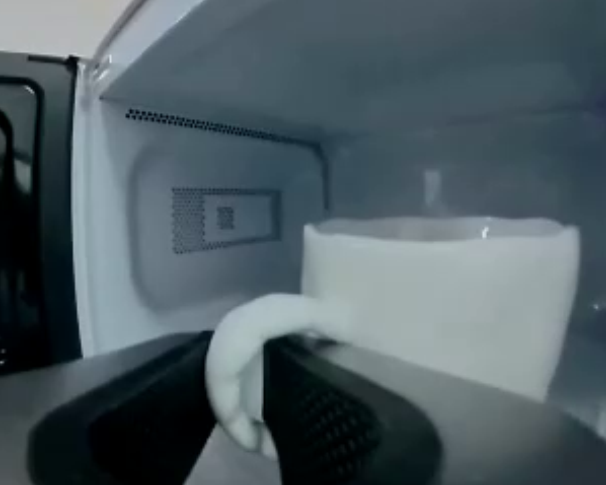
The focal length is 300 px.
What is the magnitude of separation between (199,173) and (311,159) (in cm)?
14.7

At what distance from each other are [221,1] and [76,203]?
0.486 feet

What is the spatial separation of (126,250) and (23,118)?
0.109 m

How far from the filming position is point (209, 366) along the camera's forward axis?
9.9 centimetres

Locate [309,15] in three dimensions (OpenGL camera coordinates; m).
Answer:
(0.005, 0.081, -0.093)

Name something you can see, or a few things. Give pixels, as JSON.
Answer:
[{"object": "white cup", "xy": [442, 293]}]

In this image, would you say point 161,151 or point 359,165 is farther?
point 359,165

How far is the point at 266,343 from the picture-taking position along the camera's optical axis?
106 millimetres

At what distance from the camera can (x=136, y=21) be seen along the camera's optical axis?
10.6 cm

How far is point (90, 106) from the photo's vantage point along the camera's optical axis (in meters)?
0.146

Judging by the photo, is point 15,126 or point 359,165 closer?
point 15,126

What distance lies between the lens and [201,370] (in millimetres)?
98

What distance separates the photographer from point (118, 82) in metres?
0.132

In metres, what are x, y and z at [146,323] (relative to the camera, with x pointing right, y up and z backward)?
(-0.111, -0.063, -0.205)

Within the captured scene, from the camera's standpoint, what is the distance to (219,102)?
0.599 ft

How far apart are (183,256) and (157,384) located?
7.04 inches

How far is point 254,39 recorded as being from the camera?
10.7 centimetres

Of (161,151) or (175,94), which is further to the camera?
(161,151)
